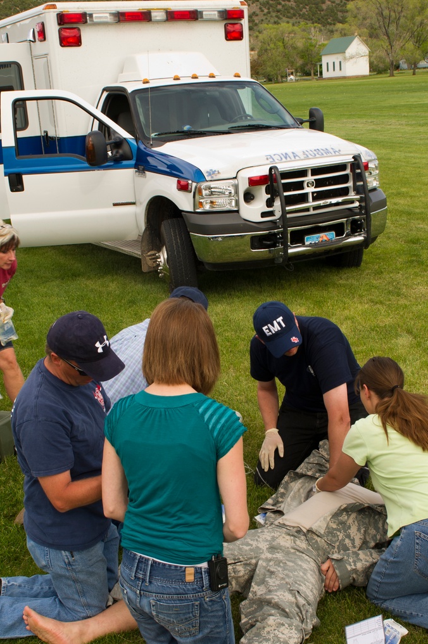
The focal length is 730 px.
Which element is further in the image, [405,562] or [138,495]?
[405,562]

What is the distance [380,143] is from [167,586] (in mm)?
17737

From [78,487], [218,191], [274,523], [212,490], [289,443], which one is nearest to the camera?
[212,490]

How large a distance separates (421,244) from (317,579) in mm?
6810

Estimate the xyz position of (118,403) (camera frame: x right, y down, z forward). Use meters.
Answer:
(-0.33, 0.28, 2.47)

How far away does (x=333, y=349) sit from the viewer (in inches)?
148

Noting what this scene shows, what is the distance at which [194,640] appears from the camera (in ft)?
8.37

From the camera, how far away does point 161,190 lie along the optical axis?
7415 millimetres

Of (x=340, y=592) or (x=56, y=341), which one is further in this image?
(x=340, y=592)

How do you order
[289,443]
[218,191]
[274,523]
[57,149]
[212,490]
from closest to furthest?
[212,490] < [274,523] < [289,443] < [218,191] < [57,149]

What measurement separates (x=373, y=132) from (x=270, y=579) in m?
19.9

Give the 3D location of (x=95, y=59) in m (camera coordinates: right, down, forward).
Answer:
(-1.41, -3.11, 8.81)

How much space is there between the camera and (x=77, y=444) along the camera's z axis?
291 centimetres

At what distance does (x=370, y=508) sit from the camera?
3.57 metres

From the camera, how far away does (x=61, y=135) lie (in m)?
8.90

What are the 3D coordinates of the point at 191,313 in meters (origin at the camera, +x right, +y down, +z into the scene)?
(-0.07, -0.03, 2.37)

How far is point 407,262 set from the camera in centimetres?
855

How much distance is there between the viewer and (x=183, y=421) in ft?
7.57

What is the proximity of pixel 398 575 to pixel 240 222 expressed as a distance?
14.5 ft

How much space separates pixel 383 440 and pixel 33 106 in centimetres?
773

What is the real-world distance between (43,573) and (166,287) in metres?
4.92

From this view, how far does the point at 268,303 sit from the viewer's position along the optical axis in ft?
12.2

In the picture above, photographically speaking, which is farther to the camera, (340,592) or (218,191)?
(218,191)
